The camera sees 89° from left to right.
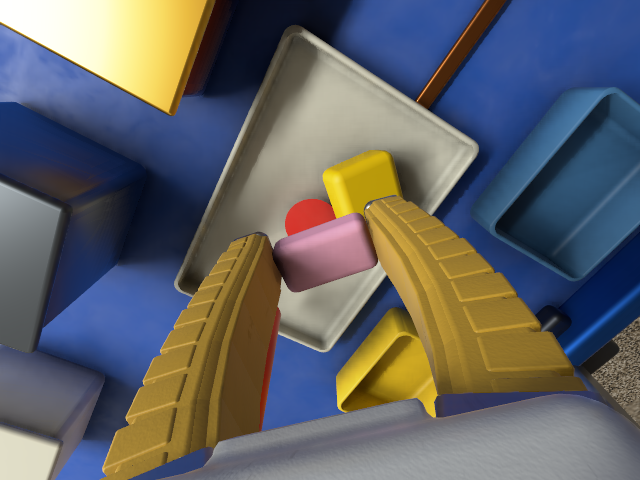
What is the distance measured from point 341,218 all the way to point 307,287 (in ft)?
0.129

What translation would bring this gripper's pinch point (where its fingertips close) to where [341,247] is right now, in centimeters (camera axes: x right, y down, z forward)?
(0.9, 0.2, -1.2)

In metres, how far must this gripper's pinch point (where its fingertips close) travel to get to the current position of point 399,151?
0.157

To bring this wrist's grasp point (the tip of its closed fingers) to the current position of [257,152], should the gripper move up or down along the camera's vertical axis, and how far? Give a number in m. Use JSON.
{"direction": "up", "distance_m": 0.079}

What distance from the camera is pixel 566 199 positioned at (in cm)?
30.4

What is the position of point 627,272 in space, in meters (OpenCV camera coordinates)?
(0.298, 0.032, 0.315)

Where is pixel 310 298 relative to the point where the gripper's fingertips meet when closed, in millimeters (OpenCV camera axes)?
(-11, 61, 182)

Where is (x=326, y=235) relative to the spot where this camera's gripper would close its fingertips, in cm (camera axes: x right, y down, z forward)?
(0.2, -0.4, -1.3)

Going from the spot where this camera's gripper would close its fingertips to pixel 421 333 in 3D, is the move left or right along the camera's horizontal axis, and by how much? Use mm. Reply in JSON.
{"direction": "right", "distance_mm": 31}

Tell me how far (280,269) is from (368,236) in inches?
1.84

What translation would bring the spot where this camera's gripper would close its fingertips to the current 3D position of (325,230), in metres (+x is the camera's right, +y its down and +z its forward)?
(0.002, -0.007, -0.011)

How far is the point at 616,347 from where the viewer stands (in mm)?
355

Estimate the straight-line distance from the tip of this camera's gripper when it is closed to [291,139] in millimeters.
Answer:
145

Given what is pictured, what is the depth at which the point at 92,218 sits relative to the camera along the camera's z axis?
0.233 metres

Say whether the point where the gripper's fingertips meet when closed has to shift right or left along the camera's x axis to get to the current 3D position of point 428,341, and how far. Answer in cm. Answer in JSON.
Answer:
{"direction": "right", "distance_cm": 2.5}

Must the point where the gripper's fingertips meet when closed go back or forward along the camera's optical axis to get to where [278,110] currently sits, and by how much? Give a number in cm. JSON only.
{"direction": "forward", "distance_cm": 10.2}

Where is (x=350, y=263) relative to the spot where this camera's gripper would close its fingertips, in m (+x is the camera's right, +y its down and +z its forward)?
(0.014, 0.010, -0.008)

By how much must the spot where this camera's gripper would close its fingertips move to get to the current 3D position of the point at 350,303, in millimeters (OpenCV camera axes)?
(32, 67, 183)

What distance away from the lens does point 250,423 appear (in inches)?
3.53

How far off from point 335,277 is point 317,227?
27 mm
